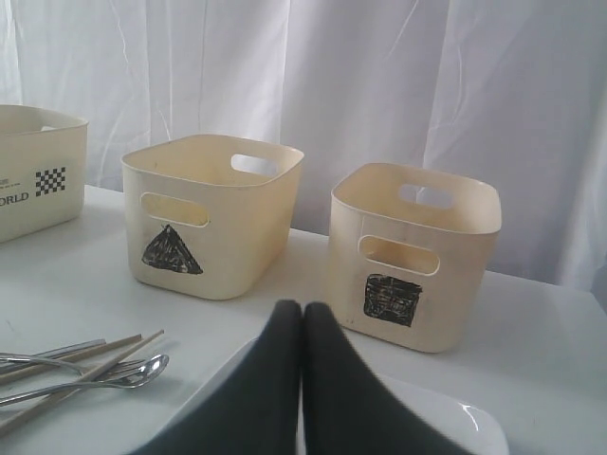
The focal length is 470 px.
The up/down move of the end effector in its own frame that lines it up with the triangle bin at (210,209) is 0.103m down.
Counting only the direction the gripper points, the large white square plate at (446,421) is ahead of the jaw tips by 0.215m.
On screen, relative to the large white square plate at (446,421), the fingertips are higher.
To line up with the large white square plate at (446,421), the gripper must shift right.
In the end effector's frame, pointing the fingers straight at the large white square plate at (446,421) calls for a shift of 0.128m right and 0.245m down.
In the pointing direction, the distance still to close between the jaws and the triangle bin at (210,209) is 0.359m.
